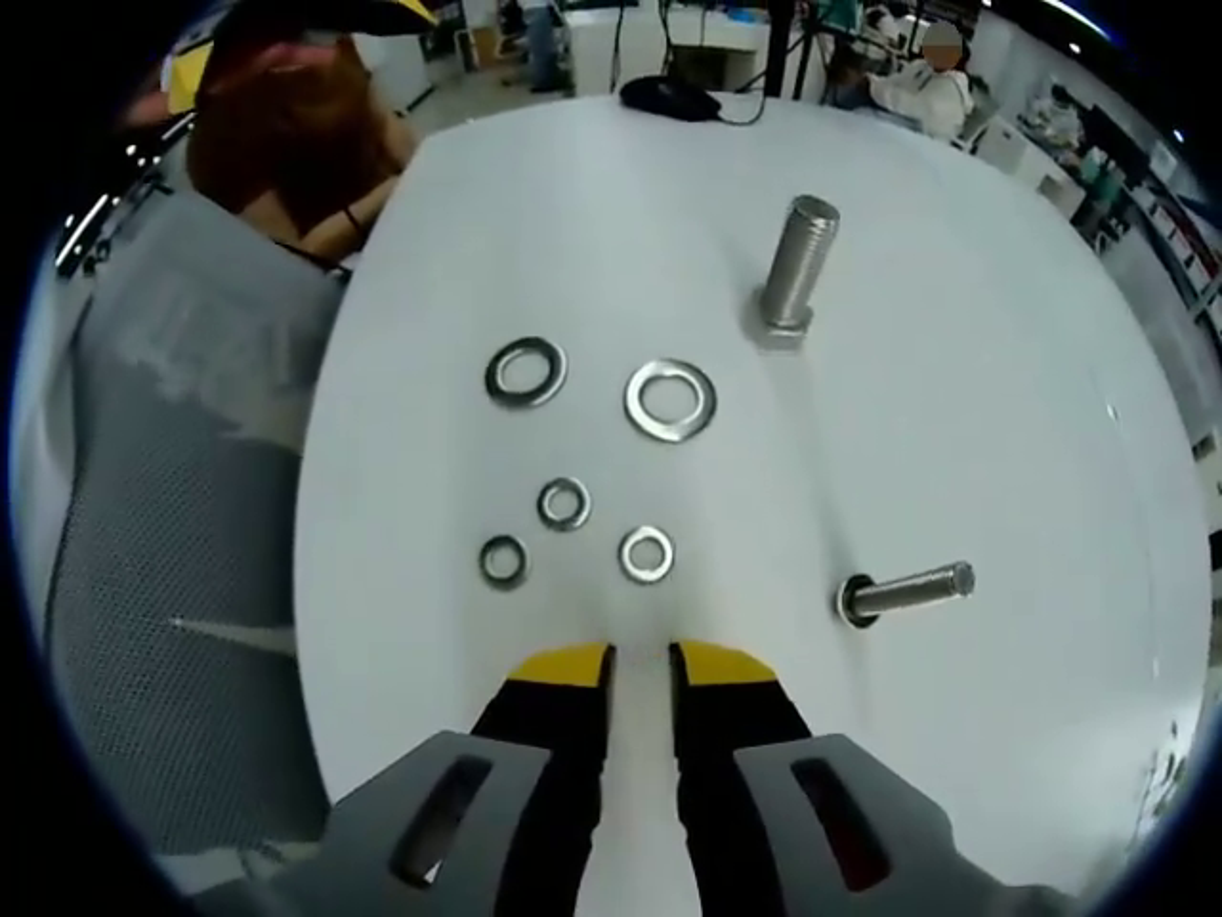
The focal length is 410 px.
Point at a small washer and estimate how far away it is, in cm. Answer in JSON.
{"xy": [673, 430], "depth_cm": 15.1}
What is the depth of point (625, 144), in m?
0.252
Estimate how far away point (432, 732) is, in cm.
11.2
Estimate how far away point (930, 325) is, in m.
0.171
